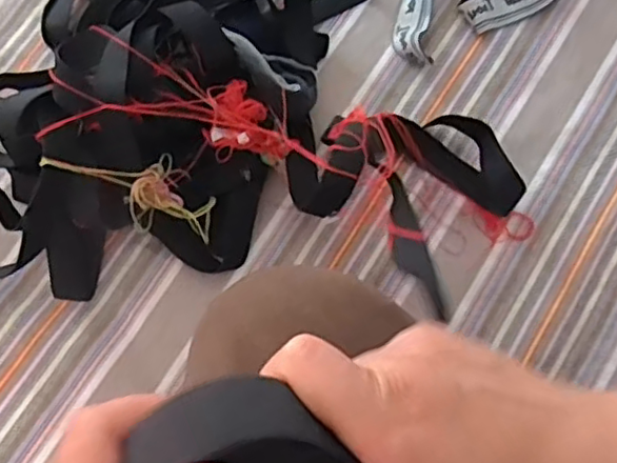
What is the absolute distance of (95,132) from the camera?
18.87 inches

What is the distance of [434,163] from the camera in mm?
566

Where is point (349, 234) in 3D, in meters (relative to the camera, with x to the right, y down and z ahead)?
(0.033, 0.002, 0.553)

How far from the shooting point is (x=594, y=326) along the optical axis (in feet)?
1.817

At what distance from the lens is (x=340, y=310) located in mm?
379

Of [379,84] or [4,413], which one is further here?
[379,84]

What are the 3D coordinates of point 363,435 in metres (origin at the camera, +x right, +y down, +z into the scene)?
(0.017, 0.065, 0.223)

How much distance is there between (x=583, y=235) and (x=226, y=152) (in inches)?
11.87

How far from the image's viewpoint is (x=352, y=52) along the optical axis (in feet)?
1.964

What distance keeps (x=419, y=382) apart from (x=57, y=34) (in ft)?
1.576

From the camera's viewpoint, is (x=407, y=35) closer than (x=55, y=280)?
No

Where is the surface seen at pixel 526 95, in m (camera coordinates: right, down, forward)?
(0.192, -0.121, 0.601)

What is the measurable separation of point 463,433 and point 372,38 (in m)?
0.448

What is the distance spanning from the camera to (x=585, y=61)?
0.606m

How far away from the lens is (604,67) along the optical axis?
1.983ft

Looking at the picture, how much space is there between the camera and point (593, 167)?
1.915ft

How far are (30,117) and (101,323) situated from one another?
0.174 m

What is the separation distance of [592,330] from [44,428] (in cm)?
43.0

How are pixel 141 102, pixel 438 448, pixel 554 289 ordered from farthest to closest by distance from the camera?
pixel 554 289 > pixel 141 102 > pixel 438 448

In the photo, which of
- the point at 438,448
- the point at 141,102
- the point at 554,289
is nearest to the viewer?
the point at 438,448

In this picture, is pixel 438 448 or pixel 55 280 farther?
pixel 55 280

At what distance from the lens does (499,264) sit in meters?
0.561

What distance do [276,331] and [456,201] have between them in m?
0.257
